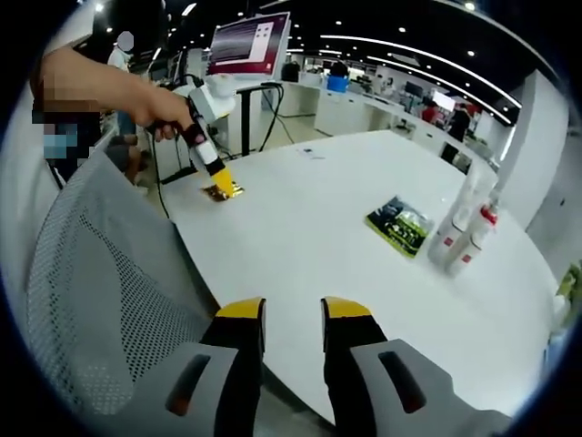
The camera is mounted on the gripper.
(1) What's farther from the viewpoint: the surface at (397, 112) or the surface at (164, 93)?
Solution: The surface at (397, 112) is further.
(2) Distance of the surface at (435, 167) from the lens? Measure in centimetres. Round it.
Solution: It's 64 cm away.
(3) Does the surface at (377, 205) lie beyond 90 cm of the camera? Reply YES or NO.
Solution: NO
(4) Give the depth of the surface at (442, 126) relative to the camera. Measure in centimetres. Round it.
Solution: It's 312 cm away.
